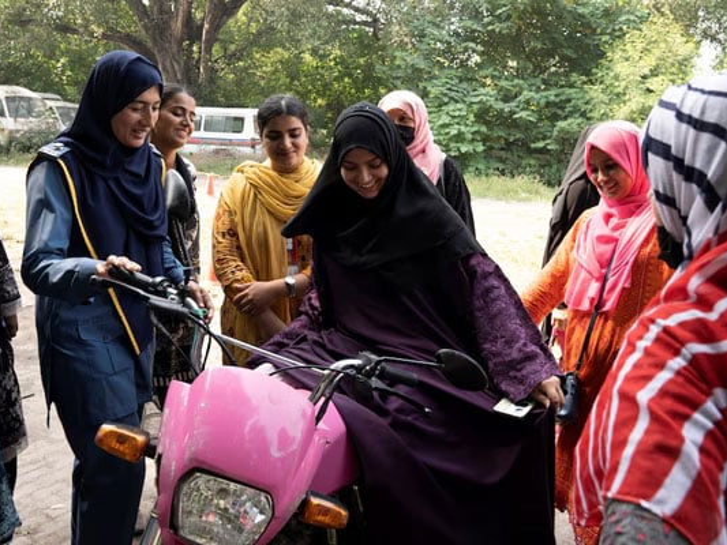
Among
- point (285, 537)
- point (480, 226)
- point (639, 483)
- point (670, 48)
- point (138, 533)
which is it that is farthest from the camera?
point (670, 48)

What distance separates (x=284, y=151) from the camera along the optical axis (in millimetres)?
3571

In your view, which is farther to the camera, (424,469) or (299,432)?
(424,469)

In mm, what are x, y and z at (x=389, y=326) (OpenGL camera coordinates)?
(89, -184, -2638)

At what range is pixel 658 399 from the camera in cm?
116

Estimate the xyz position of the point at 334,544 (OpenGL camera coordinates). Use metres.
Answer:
(-0.07, -0.71, -2.01)

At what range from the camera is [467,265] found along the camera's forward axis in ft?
8.69

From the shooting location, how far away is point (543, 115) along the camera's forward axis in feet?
62.4

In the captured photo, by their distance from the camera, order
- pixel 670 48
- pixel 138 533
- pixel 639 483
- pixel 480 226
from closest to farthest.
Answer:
pixel 639 483
pixel 138 533
pixel 480 226
pixel 670 48

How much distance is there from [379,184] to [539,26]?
1856 cm

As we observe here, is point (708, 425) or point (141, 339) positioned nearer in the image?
point (708, 425)

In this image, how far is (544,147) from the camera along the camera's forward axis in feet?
62.8

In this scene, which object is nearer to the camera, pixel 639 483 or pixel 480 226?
pixel 639 483

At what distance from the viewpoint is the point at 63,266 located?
232cm

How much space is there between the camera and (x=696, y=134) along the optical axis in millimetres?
1270

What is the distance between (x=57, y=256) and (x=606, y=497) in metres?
1.92

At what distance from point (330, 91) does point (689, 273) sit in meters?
22.3

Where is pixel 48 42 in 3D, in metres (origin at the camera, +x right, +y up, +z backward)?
(-8.27, 6.03, -20.27)

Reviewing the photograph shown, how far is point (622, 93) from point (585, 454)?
1758cm

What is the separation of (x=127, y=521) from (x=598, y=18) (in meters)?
19.4

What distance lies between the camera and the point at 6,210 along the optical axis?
12.6 metres

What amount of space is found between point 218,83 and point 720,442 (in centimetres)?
2350

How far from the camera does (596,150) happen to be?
10.2ft
